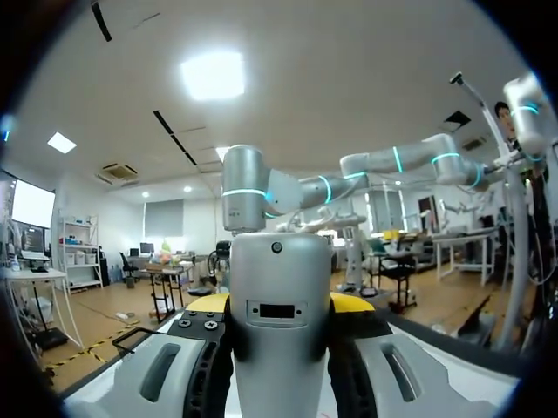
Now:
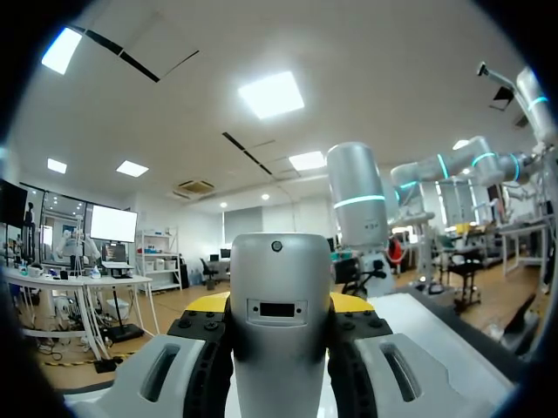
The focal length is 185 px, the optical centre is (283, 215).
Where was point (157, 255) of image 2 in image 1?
[77, 247]
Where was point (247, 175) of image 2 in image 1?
[172, 163]
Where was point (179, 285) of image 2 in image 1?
[99, 282]
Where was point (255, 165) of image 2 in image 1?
[181, 152]
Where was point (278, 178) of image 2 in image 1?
[202, 170]
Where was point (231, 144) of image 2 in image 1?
[160, 125]
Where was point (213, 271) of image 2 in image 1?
[132, 267]
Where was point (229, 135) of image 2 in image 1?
[160, 115]
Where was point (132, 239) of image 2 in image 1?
[48, 225]
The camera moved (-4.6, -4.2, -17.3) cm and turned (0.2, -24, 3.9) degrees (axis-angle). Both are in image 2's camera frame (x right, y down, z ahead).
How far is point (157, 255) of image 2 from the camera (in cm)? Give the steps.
In image 1: (77, 247)
Lens distortion: too large to triangulate
Depth: about 360.8 cm
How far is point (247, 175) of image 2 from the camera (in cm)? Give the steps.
In image 1: (172, 163)
Lens distortion: too large to triangulate
Depth: about 389.3 cm
